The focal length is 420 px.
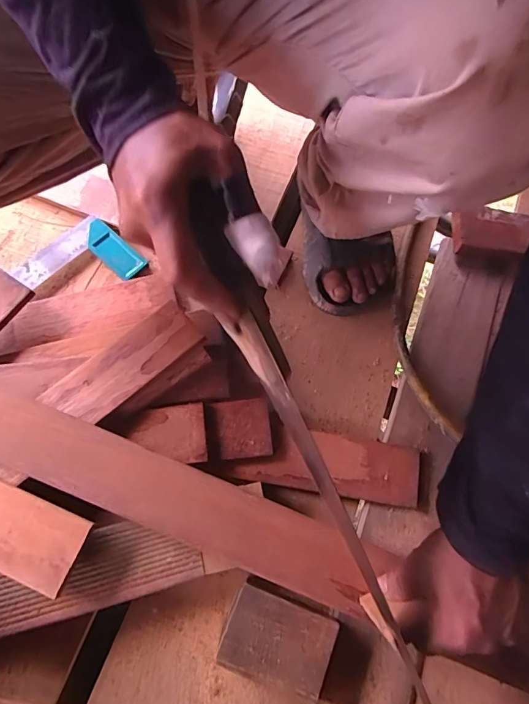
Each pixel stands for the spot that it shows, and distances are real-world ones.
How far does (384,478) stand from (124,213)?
1.238ft

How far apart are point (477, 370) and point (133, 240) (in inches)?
17.90

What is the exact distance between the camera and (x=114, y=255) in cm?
56.7

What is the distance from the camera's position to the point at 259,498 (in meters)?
0.422

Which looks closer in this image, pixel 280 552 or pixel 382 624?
pixel 382 624

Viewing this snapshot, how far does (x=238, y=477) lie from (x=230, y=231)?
0.304 metres

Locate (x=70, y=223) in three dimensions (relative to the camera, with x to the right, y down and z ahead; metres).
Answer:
(-0.272, -0.181, 0.597)

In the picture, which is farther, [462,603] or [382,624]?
[382,624]

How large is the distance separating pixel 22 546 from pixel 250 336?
304mm

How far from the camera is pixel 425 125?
0.204 meters

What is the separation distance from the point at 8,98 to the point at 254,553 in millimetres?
443

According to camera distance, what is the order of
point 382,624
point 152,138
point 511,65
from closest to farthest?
point 511,65 < point 152,138 < point 382,624

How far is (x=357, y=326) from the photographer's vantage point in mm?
563

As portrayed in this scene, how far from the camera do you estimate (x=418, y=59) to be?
7.33 inches

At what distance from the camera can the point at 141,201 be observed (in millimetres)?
233

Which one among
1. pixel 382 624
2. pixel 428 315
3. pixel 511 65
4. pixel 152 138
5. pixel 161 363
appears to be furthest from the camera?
pixel 428 315

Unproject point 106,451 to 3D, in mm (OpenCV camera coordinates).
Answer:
(-158, 100, 427)

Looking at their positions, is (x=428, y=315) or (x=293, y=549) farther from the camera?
(x=428, y=315)

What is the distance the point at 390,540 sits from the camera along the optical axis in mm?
457

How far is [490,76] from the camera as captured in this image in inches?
6.64

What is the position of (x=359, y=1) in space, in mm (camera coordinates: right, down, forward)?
(50, -184, 219)

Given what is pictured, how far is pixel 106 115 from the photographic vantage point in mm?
261

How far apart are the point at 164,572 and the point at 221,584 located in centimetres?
6.9
